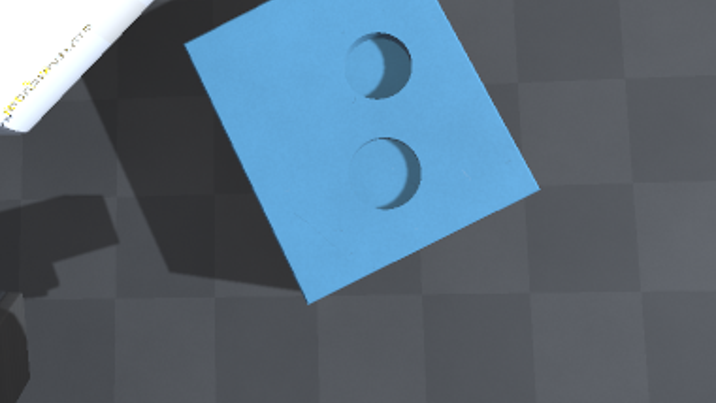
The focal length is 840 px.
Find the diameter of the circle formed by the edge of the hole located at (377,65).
17 mm.
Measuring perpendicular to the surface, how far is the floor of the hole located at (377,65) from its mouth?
7 mm.
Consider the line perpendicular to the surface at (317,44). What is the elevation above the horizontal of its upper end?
90 degrees.
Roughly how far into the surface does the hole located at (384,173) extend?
3 mm.
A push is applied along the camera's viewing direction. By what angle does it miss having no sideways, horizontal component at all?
4 degrees.
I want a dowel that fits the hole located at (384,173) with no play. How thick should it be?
18 mm.
